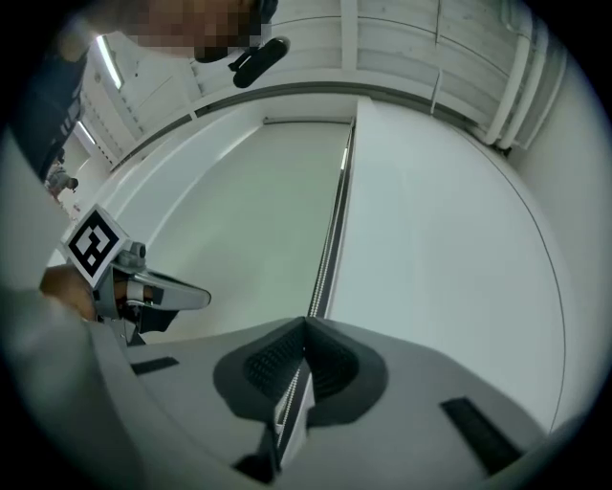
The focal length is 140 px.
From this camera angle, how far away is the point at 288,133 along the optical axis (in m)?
0.813

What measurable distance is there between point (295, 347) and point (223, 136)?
107.6 centimetres

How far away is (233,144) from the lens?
2.543 ft

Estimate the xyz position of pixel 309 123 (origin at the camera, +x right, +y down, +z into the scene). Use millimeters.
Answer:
(1, -925, 901)

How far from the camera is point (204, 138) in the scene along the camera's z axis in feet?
1.848

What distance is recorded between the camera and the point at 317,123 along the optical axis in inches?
35.16

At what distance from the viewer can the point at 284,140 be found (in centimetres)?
75.7

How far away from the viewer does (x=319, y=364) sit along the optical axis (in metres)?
0.082

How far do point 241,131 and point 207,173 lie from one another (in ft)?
1.439

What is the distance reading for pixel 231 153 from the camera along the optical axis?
2.406 feet

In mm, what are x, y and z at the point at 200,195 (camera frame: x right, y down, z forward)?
(-501, -231, 552)

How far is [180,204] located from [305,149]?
0.686 metres

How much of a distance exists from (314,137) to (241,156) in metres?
0.445

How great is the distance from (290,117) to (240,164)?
0.727 meters

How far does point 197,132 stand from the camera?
0.520 m

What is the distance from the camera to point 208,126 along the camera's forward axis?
558mm

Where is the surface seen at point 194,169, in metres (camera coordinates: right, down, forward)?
(-0.596, -0.396, 0.581)
